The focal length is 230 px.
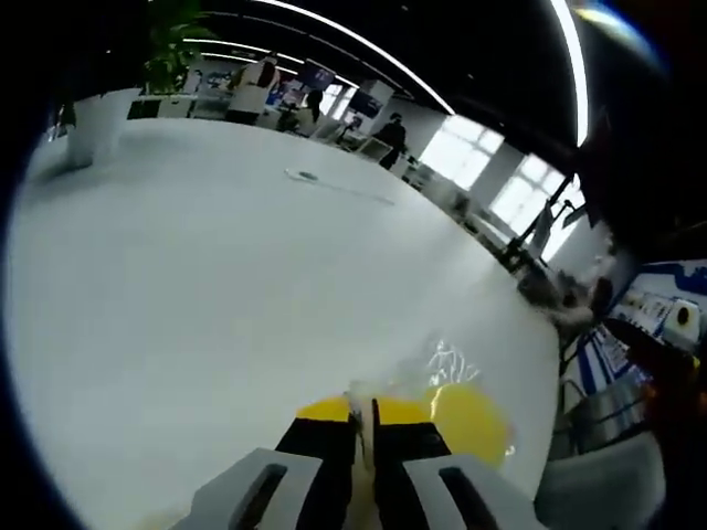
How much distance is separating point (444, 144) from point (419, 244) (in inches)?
215.48

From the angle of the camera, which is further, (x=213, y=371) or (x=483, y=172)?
(x=483, y=172)

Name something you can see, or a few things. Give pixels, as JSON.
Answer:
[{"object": "white pot", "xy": [101, 123]}]

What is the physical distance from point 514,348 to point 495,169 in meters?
5.004

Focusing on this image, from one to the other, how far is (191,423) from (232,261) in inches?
5.13

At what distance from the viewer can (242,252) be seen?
0.596 ft

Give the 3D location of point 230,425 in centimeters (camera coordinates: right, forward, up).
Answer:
(-6.8, 8.8, -6.9)

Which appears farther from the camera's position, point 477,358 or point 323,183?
point 323,183

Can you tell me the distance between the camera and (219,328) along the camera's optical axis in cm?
12.4

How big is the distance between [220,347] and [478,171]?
5.307 meters

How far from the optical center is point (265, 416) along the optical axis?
0.334 feet

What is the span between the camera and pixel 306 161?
0.514m

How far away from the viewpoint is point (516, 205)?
145.02 inches

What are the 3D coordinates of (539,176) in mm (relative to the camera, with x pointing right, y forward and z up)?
(3420, 3245, 2213)

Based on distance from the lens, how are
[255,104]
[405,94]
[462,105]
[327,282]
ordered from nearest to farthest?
[327,282] < [255,104] < [462,105] < [405,94]

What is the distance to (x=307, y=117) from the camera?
214.3cm

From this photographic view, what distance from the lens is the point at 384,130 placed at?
2.839 m

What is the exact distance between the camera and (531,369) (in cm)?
29.2
